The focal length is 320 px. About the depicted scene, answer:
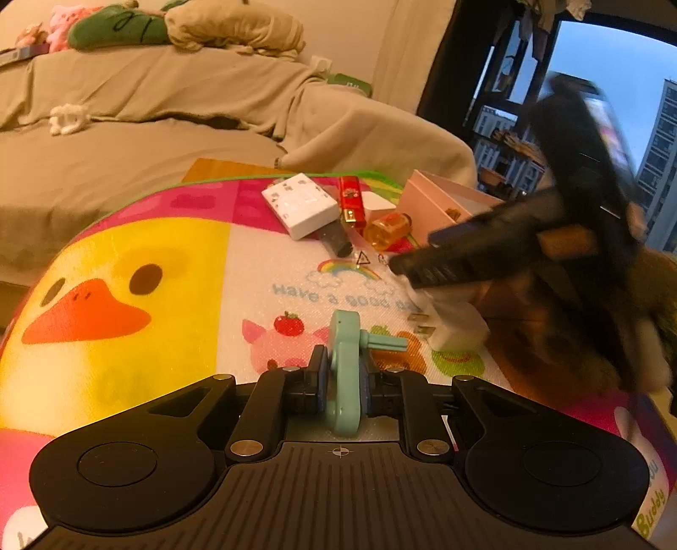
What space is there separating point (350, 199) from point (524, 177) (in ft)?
6.820

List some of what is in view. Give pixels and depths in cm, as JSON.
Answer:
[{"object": "mint-green hook", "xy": [344, 372], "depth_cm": 11.7}, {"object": "colourful play mat", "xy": [126, 262], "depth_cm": 18.4}, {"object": "white plug adapter", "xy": [453, 327], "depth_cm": 19.4}]

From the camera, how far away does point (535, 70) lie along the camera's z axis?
1944 mm

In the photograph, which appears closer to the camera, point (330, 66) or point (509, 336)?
point (509, 336)

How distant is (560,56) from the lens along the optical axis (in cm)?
171.3

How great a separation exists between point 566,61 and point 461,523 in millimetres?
3189

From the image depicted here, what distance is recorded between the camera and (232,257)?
0.220 meters

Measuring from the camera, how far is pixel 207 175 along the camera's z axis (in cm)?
36.8

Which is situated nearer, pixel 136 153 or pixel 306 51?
pixel 136 153

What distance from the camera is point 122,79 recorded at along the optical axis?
68.4 centimetres

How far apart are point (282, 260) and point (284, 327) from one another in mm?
70

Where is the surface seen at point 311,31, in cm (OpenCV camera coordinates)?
(-10.6, -96.9, 95.4)

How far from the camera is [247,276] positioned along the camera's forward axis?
209mm

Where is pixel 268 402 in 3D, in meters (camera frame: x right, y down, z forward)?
(-0.018, 0.031, 0.075)

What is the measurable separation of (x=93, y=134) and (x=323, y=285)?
2.663ft

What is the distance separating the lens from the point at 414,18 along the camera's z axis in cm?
70.2

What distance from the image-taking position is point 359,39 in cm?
101.9

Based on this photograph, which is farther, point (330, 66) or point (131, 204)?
point (330, 66)
